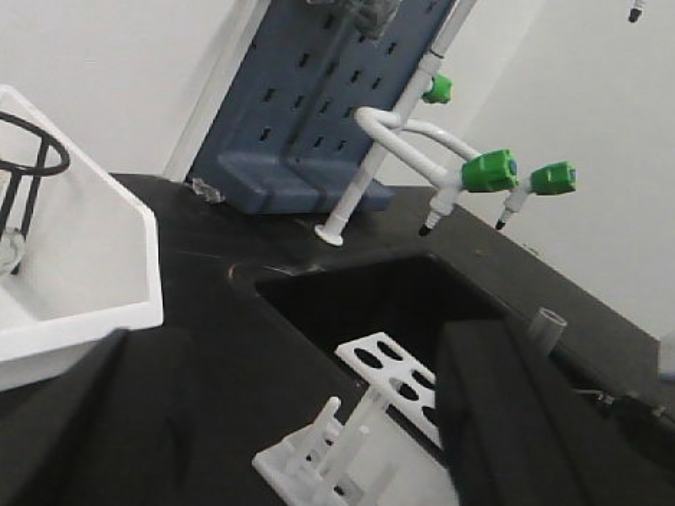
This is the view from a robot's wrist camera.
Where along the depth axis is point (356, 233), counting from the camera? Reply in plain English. 105.5 cm, roughly.
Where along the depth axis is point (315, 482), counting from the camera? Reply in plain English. 50.5 cm, roughly.
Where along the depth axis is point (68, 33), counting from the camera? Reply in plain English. 65.0 cm, roughly.
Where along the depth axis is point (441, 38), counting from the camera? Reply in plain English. 87.6 cm, roughly.
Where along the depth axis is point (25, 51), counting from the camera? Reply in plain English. 62.8 cm, roughly.
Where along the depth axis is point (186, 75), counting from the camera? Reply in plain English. 80.2 cm, roughly.
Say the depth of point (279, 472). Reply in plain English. 51.3 cm.
